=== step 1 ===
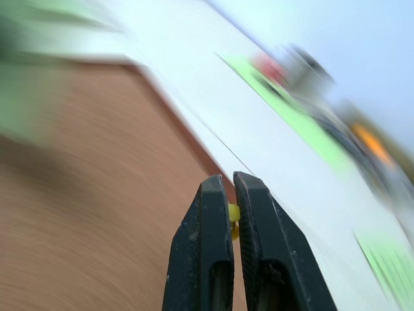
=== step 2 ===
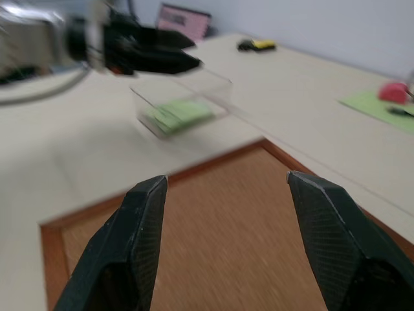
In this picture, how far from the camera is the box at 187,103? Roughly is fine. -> 44 centimetres.
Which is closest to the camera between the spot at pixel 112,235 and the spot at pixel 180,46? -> The spot at pixel 112,235.
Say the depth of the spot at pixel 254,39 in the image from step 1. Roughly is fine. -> 72 centimetres.
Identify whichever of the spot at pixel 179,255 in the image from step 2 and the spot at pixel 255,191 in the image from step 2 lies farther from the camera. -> The spot at pixel 255,191 in the image from step 2.
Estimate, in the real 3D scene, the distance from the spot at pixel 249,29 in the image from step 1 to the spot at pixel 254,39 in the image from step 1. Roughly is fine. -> 3 centimetres.
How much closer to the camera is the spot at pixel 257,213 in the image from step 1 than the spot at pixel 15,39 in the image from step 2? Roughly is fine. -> 18 centimetres.
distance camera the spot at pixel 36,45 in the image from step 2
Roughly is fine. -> 26 centimetres.
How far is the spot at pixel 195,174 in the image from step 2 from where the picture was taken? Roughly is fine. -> 30 centimetres.
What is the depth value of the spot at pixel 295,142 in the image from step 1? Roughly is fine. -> 41 centimetres.
